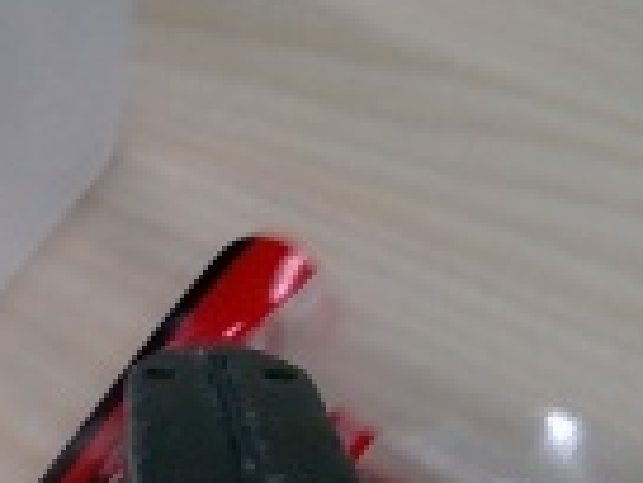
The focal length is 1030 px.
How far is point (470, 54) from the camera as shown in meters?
0.235

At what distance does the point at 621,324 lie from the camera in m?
0.199

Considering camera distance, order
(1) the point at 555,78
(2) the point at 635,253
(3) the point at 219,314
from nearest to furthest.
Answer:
(3) the point at 219,314 < (2) the point at 635,253 < (1) the point at 555,78

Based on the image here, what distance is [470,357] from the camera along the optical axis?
19.0 centimetres

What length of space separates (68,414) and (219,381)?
8.3 centimetres

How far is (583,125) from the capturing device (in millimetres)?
226

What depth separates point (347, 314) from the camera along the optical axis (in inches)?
7.58

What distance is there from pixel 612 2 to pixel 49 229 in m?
0.135

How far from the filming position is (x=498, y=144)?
0.221 metres

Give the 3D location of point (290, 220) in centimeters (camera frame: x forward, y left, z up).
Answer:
(20.3, 0.7, 0.4)

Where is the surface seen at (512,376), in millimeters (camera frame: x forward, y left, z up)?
(189, -32, -24)

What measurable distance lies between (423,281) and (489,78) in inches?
2.15

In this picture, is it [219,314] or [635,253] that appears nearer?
[219,314]

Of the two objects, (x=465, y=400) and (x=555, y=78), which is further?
(x=555, y=78)

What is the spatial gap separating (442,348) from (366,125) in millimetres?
53

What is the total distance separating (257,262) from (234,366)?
73 mm

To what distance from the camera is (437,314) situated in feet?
0.640

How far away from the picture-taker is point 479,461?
0.179 meters

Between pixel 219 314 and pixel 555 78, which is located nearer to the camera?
pixel 219 314

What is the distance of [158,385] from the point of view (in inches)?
3.79

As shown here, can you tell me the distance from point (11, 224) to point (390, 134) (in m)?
0.082

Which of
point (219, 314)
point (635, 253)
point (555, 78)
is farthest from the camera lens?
point (555, 78)

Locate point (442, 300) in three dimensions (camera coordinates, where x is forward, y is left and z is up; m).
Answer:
(0.197, -0.021, -0.011)
